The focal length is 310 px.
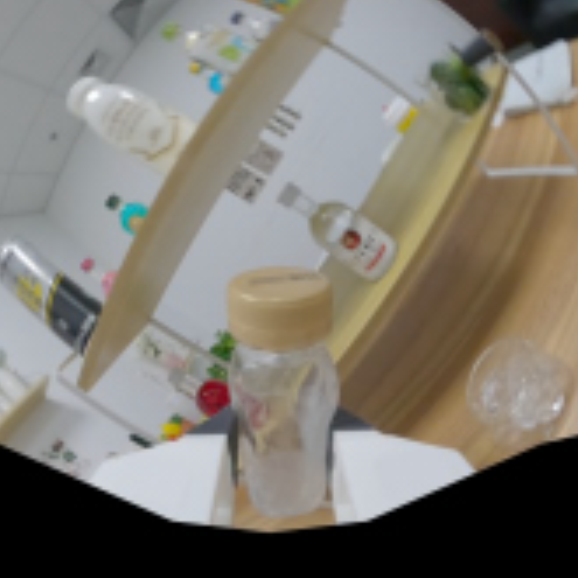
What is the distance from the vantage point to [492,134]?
411mm

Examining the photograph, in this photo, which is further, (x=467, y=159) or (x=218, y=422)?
(x=467, y=159)

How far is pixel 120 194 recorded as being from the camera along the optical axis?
1884mm

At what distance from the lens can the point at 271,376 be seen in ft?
0.312

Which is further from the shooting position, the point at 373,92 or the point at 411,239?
the point at 373,92

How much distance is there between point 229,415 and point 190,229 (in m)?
0.242

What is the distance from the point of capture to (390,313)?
0.490 metres

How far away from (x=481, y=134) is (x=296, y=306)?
22.1 cm

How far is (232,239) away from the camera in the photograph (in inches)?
79.67

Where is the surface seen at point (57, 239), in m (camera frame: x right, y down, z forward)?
(-1.674, -0.314, 1.739)

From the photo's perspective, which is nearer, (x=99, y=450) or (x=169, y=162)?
(x=169, y=162)

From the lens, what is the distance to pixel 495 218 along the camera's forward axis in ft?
1.118

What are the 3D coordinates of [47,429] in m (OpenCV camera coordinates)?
(-0.807, 0.517, 0.708)

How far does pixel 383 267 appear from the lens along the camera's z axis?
0.737ft

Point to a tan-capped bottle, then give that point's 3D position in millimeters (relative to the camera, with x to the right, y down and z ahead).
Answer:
(281, 397), at (-2, 36, 96)

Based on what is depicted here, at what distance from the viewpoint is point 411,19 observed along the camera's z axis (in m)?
1.596

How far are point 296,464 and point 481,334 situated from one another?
10.82 inches

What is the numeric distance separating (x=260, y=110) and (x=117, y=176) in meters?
2.089
